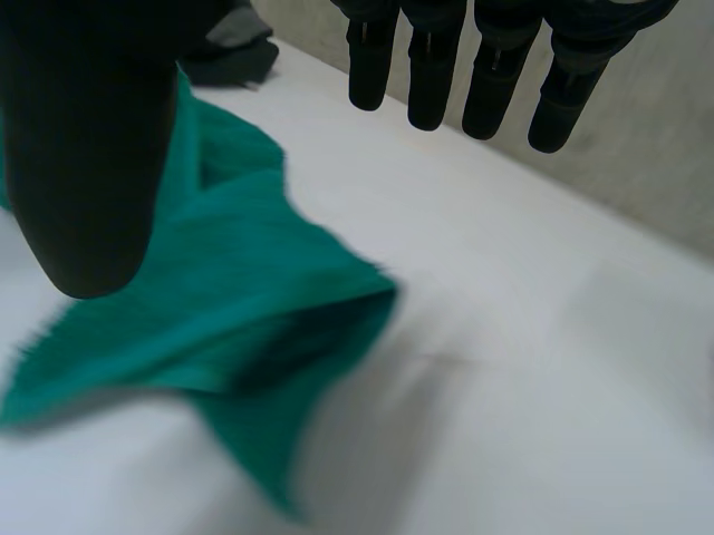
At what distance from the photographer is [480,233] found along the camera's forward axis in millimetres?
435

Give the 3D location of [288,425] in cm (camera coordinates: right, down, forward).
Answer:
(-3.2, 8.0, 21.7)

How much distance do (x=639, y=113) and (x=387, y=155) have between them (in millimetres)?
362

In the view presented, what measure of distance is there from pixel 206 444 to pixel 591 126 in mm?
654

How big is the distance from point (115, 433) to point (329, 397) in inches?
4.03

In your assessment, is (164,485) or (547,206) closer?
(164,485)

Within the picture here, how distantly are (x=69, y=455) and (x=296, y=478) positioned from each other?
98 mm

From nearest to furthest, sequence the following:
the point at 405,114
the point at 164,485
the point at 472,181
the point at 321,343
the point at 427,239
the point at 164,485 < the point at 321,343 < the point at 427,239 < the point at 472,181 < the point at 405,114

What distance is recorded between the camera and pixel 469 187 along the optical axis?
52.8 centimetres

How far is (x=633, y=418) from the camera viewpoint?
0.290m

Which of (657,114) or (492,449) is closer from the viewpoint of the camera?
(492,449)

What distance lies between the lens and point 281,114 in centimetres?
52.1

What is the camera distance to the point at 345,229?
0.362m

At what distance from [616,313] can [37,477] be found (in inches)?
16.93

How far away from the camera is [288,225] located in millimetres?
334

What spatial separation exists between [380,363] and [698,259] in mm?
589

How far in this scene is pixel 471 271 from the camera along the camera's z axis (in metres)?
0.372

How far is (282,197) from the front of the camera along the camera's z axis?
1.191 ft

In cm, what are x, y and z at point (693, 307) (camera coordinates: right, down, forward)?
(36.6, 4.7, 46.8)

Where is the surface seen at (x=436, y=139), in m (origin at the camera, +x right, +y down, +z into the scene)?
(0.123, -0.183, 0.649)

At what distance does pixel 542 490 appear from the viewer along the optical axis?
0.742 ft

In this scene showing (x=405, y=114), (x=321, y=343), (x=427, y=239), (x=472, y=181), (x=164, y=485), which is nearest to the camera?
(x=164, y=485)

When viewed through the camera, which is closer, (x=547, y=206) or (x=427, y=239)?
(x=427, y=239)
